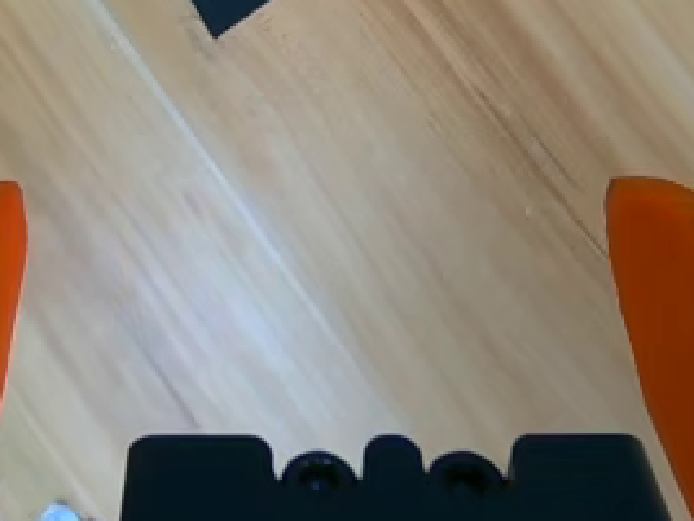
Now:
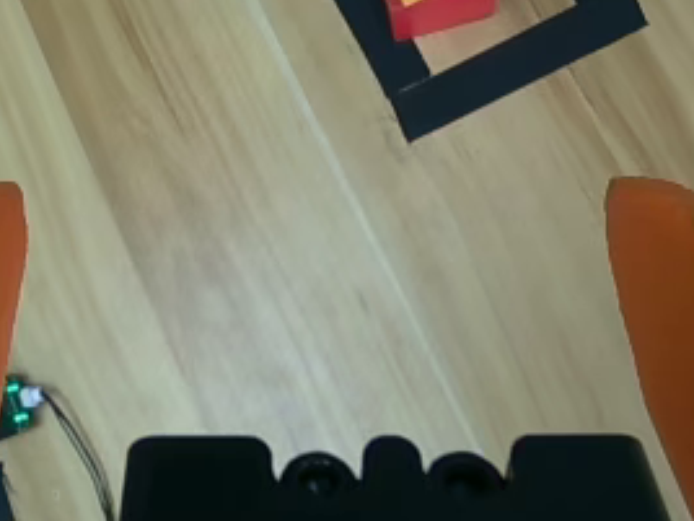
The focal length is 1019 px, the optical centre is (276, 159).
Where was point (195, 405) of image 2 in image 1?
[42, 335]
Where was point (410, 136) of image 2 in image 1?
[215, 31]
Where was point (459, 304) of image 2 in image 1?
[288, 190]
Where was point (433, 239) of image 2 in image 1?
[253, 130]
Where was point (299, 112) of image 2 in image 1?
[101, 26]
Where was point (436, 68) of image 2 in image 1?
out of view
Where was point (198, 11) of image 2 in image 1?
out of view
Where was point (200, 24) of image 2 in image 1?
out of view
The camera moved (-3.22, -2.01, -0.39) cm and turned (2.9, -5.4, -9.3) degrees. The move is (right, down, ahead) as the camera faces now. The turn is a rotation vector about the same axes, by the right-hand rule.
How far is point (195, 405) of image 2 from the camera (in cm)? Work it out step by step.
In image 1: (42, 335)
Lens distortion: small
Corrected for the turn = (42, 335) rotated by (-2.9, 5.4, 9.3) degrees = (110, 352)
Parallax in x = 110 − 195 = -85 px
Pixels from centre = 110 − 276 = -166 px
Depth = (focal length × move right − pixels from centre × move ahead) ÷ parallax = (1019 × (-3.22) − (-166) × (-0.39)) ÷ (-85) = (-3281.18 − 64.74) ÷ (-85) = -3345.92 ÷ (-85) = 39.4 cm
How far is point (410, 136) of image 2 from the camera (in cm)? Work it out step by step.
In image 1: (215, 31)
Lens distortion: small
Corrected for the turn = (215, 31) rotated by (-2.9, 5.4, 9.3) degrees = (328, 83)
Parallax in x = 328 − 410 = -82 px
Pixels from centre = 328 − 276 = 52 px
Depth = (focal length × move right − pixels from centre × move ahead) ÷ parallax = (1019 × (-3.22) − 52 × (-0.39)) ÷ (-82) = (-3281.18 − (-20.28)) ÷ (-82) = -3260.9 ÷ (-82) = 39.8 cm
